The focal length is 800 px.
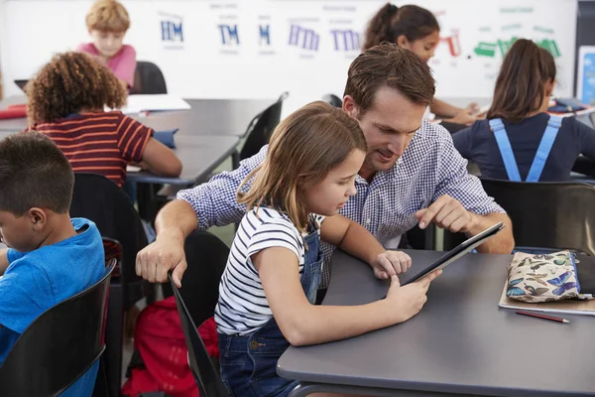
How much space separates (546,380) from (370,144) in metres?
0.85

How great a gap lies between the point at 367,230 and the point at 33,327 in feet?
2.92

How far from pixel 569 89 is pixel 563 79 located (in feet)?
0.29

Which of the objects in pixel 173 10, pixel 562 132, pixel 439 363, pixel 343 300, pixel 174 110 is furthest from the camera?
pixel 173 10

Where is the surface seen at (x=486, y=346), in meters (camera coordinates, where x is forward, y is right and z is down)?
(1.44, 0.34, 0.27)

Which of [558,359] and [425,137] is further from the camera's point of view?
[425,137]

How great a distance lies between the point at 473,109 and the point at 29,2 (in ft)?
14.4

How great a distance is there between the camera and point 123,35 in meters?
4.59

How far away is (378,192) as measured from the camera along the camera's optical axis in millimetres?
2145

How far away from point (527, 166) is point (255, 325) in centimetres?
156

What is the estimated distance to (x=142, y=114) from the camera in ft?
12.7

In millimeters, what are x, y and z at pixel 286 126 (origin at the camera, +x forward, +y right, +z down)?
(1739, -25, -157)

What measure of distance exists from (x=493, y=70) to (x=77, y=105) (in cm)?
413

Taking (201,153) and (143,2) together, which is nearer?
(201,153)

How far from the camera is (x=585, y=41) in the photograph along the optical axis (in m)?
5.83

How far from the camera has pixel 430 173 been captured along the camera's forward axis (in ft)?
7.17

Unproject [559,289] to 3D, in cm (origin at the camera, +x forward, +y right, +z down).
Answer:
(161, 53, 18)

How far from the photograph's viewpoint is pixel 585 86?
19.5ft

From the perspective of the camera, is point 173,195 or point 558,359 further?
point 173,195

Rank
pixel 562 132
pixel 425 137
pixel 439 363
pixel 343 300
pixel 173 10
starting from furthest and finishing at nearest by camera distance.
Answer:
pixel 173 10 → pixel 562 132 → pixel 425 137 → pixel 343 300 → pixel 439 363

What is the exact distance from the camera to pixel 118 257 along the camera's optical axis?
247cm

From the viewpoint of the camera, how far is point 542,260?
1751 millimetres

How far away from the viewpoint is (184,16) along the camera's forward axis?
650 centimetres
